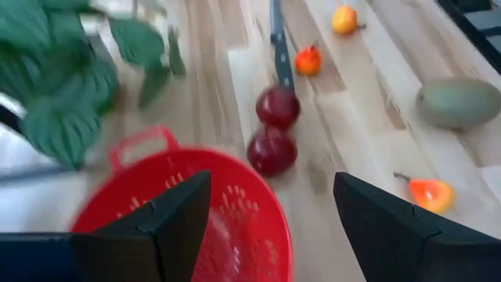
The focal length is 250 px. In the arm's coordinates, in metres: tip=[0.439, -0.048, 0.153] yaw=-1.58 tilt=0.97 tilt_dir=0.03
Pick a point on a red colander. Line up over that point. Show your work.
Red colander: pixel (246, 250)
Where the gripper would land: (274, 238)
Gap right in the image: about -0.024 m
Gap up in the image: about 0.002 m
Image right, in the arm's axes = (cos(yaw), sin(yaw)) = (cos(-1.58), sin(-1.58)) = (-0.009, -1.000)
Image up, in the arm's axes = (-sin(yaw), cos(yaw)) = (1.000, -0.009)
Move = gap right * image right + gap up * image up = -0.024 * (-0.009, -1.000) + 0.002 * (1.000, -0.009) = (0.002, 0.024) m
Target = tip + move = (0.439, -0.048) + (0.002, 0.024) = (0.441, -0.024) m
Distance to move = sqrt(0.002^2 + 0.024^2) = 0.024 m
Already lined up (within 0.02 m)? 0.024 >= 0.02, so no
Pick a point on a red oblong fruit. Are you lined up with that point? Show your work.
Red oblong fruit: pixel (277, 105)
Where the gripper would land: (274, 238)
Gap right in the image: about 0.010 m
Gap up in the image: about 0.128 m
Image right, in the arm's axes = (cos(yaw), sin(yaw)) = (cos(-1.58), sin(-1.58)) = (-0.009, -1.000)
Image up, in the arm's axes = (-sin(yaw), cos(yaw)) = (1.000, -0.009)
Move = gap right * image right + gap up * image up = 0.010 * (-0.009, -1.000) + 0.128 * (1.000, -0.009) = (0.128, -0.011) m
Target = tip + move = (0.439, -0.048) + (0.128, -0.011) = (0.567, -0.059) m
Distance to move = sqrt(0.128^2 + (-0.011)^2) = 0.128 m
Lined up (within 0.02 m)? 0.128 >= 0.02, so no
